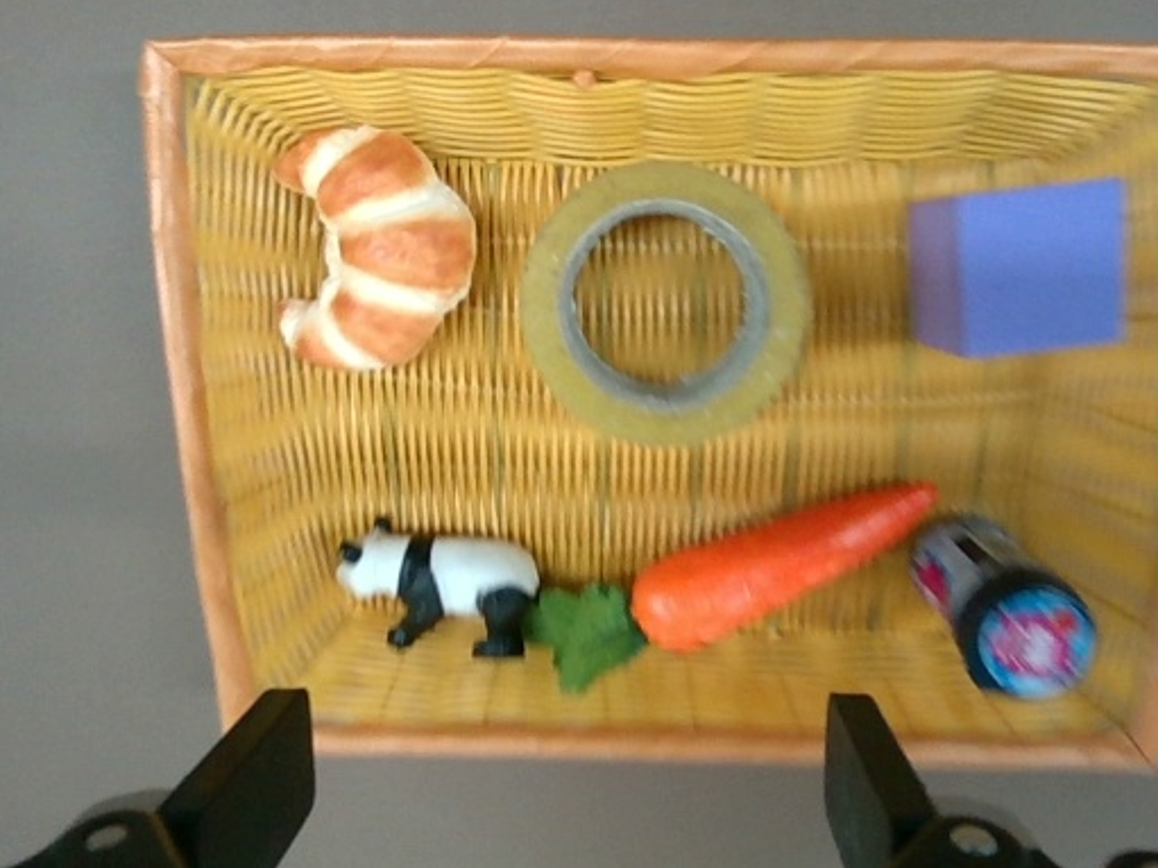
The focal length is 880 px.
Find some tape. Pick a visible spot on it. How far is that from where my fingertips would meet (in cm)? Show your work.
Where the fingertips would meet: at (568, 745), depth ≈ 16.4 cm
Tape: at (694, 409), depth ≈ 34.8 cm
Forward = object depth - fingertip depth = 34.8 - 16.4 = 18.4 cm
Right of the fingertips ≈ 3.8 cm
Down from the fingertips ≈ -6.4 cm
Distance = √(forward² + right² + down²) = √(18.4² + 3.8² + (-6.4)²) = 19.8 cm
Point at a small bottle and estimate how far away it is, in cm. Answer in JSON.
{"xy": [1020, 628], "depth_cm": 32.4}
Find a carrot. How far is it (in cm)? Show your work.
Position in the image: (719, 585)
Edges: (637, 620), (934, 501)
Size in the image = √((934 - 637)² + (620 - 501)²) = 320 px
Physical size ≈ 13.9 cm
Distance from the camera = focal length · physical size / size in the image = 880 · 13.9 / 320 = 38.2 cm
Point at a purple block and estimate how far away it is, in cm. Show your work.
Position in the image: (1016, 273)
Edges: (911, 283), (1122, 259)
Size in the image = √((1122 - 911)² + (283 - 259)²) = 212 px
Physical size ≈ 7.8 cm
Distance from the camera = focal length · physical size / size in the image = 880 · 7.8 / 212 = 32.4 cm
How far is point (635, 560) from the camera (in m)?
0.410
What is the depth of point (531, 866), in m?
0.445
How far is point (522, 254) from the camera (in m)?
0.386
